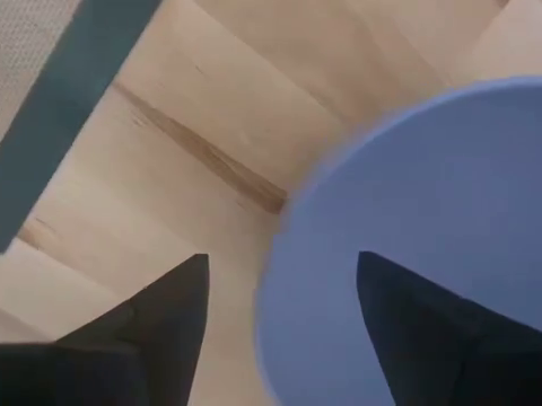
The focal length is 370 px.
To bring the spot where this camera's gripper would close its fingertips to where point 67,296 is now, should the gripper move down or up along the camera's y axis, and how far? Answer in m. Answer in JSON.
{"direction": "down", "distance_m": 0.029}

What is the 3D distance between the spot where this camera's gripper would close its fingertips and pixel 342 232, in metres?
0.084

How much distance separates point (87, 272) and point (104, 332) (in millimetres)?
139

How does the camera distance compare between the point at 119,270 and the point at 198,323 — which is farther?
the point at 119,270

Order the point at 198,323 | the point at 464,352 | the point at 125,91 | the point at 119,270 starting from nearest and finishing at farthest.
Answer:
the point at 464,352, the point at 198,323, the point at 125,91, the point at 119,270

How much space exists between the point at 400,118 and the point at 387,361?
117 mm

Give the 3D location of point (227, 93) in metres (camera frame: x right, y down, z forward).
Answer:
(-0.020, -0.049, 0.162)

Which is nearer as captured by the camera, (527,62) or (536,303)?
(527,62)

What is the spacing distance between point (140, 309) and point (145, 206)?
4.46 inches

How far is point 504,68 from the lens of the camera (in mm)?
171

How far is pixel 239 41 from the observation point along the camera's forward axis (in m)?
0.157

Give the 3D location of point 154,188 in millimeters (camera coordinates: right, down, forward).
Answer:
(-56, -7, 172)

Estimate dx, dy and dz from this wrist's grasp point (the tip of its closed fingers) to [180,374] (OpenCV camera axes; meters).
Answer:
(-0.024, 0.017, -0.034)

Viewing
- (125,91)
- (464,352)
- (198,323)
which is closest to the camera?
(464,352)

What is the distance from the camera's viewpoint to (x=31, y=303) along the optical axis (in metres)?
0.184

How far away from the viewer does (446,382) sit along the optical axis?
0.222 ft

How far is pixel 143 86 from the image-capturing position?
15.8cm

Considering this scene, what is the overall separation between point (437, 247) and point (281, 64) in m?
0.123

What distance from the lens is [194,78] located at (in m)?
0.159

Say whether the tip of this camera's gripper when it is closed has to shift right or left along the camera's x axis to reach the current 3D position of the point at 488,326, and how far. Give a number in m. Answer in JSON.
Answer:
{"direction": "right", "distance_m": 0.033}

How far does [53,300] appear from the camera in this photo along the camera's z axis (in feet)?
0.606

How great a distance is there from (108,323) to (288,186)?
0.125 m

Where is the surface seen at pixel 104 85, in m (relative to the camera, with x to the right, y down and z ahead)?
(-0.073, -0.051, 0.156)

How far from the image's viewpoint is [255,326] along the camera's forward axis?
20.1 cm

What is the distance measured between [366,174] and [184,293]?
125 mm

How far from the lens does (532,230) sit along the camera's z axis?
0.639ft

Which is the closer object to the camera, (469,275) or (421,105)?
(421,105)
